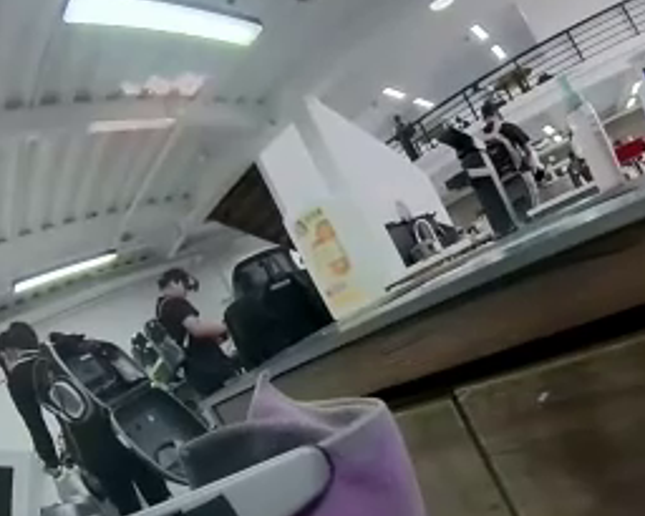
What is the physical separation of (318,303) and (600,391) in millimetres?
1565

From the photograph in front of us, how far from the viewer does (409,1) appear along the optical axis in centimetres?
286.0

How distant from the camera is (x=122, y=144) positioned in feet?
11.254

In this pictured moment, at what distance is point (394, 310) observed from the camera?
1.009ft

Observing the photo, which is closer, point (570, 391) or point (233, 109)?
point (570, 391)

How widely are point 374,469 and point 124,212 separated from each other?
4.884 metres

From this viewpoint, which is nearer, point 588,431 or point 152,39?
point 588,431

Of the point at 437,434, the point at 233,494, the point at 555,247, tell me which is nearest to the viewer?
the point at 233,494

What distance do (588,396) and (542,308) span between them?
0.081 metres

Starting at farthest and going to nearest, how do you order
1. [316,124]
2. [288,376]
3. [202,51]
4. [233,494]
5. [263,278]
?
[316,124], [202,51], [263,278], [288,376], [233,494]

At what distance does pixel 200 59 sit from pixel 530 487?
11.205ft

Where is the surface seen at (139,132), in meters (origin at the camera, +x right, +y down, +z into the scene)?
(-1.606, -1.120, 3.404)

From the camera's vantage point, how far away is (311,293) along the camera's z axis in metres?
1.763

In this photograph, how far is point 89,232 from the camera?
4.193m

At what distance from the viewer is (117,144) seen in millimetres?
3391

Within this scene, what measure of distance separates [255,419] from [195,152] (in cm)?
434.3

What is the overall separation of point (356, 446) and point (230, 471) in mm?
66

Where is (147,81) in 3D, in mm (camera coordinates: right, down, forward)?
(-1350, -1348, 2915)

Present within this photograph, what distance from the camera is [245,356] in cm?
161.9

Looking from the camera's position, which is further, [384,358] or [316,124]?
[316,124]

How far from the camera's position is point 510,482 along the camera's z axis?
27.8 cm

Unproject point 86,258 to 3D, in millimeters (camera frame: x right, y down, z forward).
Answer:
(-2600, -86, 4183)

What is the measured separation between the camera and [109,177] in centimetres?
374.3
